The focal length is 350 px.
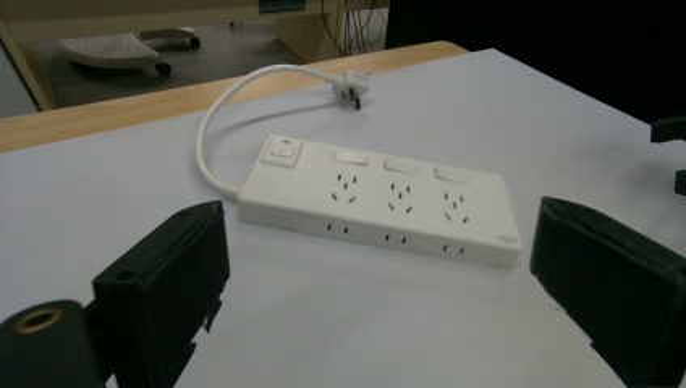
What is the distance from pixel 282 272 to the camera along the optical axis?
9.64 inches

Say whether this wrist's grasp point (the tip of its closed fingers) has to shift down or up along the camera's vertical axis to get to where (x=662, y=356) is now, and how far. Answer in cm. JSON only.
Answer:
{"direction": "down", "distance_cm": 2.1}

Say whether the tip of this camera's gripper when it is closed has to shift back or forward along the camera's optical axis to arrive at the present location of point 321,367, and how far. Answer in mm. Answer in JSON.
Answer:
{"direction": "forward", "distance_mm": 89}

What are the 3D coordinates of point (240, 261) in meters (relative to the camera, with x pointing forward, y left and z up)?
(0.247, 0.073, -0.047)

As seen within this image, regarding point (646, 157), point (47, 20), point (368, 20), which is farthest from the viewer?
point (368, 20)

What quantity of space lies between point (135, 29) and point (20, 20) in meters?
0.29

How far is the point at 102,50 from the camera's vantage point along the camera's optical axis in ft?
5.13

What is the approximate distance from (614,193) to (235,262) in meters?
0.37

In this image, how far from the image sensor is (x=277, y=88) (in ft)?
1.55

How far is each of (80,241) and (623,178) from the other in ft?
1.66

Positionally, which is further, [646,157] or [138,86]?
[138,86]

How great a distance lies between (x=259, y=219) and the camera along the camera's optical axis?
0.875 ft

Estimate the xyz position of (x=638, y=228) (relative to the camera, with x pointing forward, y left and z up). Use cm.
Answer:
(32.0, -27.1, -3.2)

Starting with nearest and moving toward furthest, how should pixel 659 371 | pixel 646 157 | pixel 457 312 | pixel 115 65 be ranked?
pixel 659 371 → pixel 457 312 → pixel 646 157 → pixel 115 65

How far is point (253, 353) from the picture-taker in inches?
8.03

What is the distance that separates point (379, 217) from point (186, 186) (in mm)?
163

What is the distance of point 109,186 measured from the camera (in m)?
0.28

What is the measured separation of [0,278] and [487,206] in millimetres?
340

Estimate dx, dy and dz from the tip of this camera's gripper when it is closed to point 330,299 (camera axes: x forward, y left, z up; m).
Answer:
(0.121, 0.018, -0.063)

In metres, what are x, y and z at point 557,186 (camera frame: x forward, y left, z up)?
(0.353, -0.216, 0.008)

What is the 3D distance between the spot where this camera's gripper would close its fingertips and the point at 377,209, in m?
0.15

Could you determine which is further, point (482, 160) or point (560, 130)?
point (560, 130)

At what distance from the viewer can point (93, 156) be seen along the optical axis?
1.005 ft

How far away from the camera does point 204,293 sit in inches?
3.15

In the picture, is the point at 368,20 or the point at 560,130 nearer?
the point at 560,130

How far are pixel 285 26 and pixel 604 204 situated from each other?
2023 mm

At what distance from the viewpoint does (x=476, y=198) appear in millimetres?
288
